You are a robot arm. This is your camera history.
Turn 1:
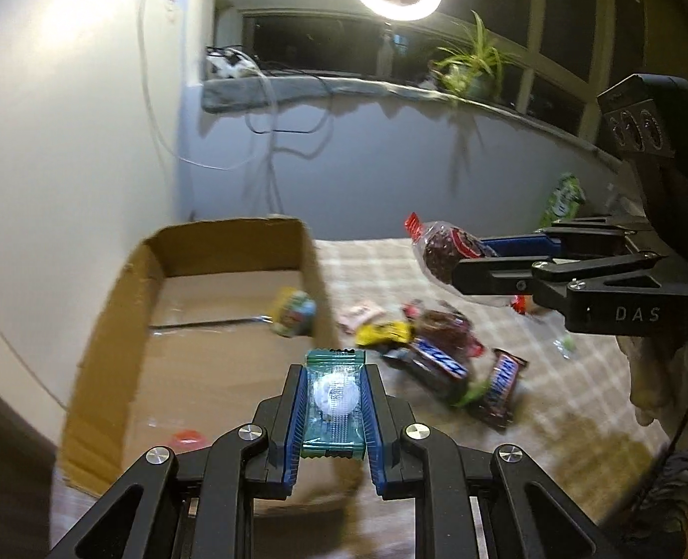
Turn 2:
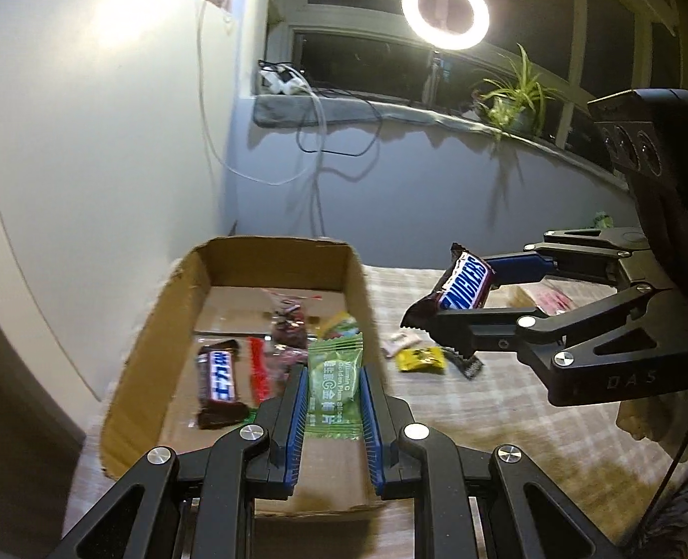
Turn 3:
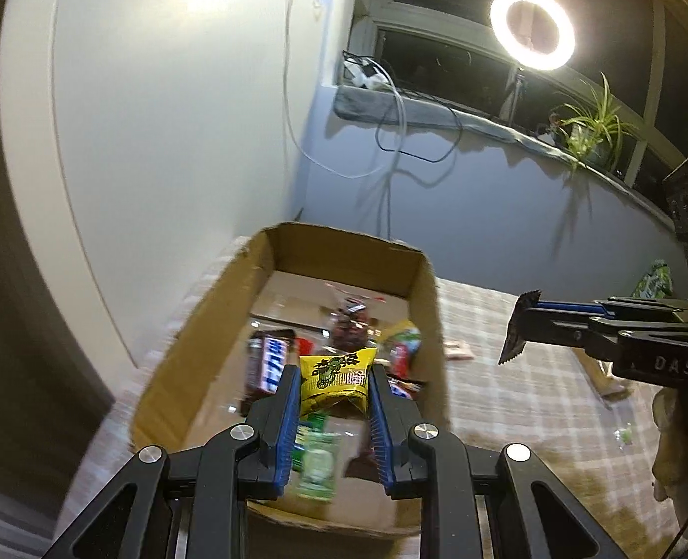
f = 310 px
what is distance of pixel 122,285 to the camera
199 mm

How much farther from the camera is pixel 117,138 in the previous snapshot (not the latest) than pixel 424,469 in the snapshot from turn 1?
151 mm

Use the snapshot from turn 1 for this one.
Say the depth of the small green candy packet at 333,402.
108 mm

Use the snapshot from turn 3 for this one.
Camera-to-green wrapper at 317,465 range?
169 mm

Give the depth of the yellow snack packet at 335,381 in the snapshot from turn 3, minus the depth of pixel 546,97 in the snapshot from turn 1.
-1253 mm

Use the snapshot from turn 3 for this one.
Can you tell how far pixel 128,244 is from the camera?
197 mm

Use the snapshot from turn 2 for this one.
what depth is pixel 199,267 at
300 mm

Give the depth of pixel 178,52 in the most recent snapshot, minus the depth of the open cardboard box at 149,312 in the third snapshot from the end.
-74 mm

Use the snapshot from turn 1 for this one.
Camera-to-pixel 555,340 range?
292 mm

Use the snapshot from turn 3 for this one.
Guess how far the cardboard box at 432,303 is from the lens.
252 mm

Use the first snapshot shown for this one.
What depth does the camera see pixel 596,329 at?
81 mm

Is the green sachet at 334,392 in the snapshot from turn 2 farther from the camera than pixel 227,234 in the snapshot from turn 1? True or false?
false

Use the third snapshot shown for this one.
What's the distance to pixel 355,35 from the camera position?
1013 mm

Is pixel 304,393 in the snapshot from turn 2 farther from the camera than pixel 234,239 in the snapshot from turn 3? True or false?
false

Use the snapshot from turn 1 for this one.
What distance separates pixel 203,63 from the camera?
594 mm

